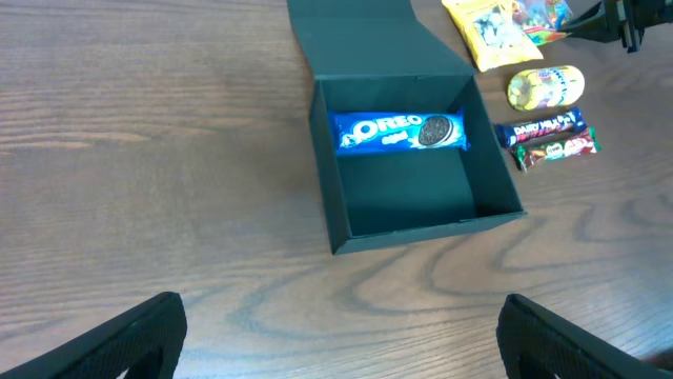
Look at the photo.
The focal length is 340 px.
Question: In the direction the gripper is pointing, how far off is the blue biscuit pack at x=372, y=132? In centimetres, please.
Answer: Around 32.4 cm

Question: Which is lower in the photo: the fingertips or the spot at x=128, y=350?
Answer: The spot at x=128, y=350

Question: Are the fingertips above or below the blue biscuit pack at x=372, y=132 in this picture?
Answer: Below

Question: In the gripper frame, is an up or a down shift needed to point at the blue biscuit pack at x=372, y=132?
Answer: Down

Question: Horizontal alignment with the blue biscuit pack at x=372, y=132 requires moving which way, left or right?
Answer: Right

